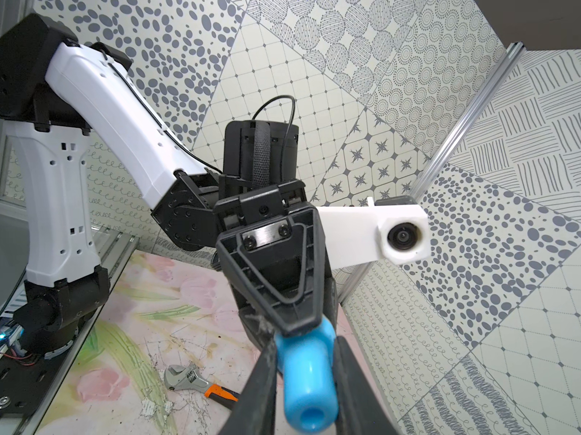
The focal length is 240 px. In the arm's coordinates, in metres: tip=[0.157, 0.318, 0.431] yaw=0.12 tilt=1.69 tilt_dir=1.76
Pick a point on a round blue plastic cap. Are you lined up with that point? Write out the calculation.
Round blue plastic cap: at (311, 408)
Going straight down, the gripper lands at: (303, 351)
Gap right in the image: about 0.000 m
Gap up in the image: about -0.022 m
Image right, in the arm's axes = (cos(yaw), sin(yaw)) = (cos(0.12), sin(0.12)) = (0.993, 0.120)
Image up, in the arm's axes = (-sin(yaw), cos(yaw)) = (-0.120, 0.993)
Move = gap right * image right + gap up * image up = 0.000 * (0.993, 0.120) + (-0.022) * (-0.120, 0.993) = (0.003, -0.022) m
Target = tip + move = (0.157, 0.318) + (0.003, -0.022) = (0.160, 0.296) m
Distance to move = sqrt(0.003^2 + (-0.022)^2) = 0.022 m
Lined up (within 0.02 m)? 0.022 >= 0.02, so no
